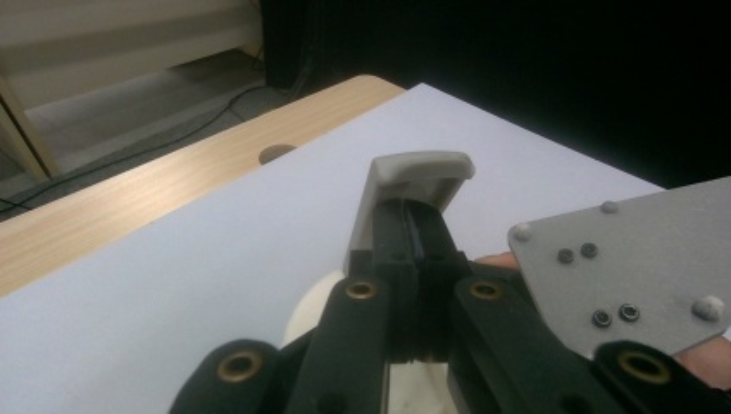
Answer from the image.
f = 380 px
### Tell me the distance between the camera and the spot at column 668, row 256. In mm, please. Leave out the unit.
104

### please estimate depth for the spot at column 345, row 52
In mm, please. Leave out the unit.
1147

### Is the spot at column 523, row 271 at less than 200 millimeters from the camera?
yes

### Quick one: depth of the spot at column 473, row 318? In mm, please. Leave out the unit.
64

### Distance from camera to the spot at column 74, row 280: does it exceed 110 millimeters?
yes

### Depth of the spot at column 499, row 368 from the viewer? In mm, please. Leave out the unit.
55

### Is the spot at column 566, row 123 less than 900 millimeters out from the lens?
yes

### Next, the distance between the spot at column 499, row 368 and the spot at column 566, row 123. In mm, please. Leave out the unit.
751

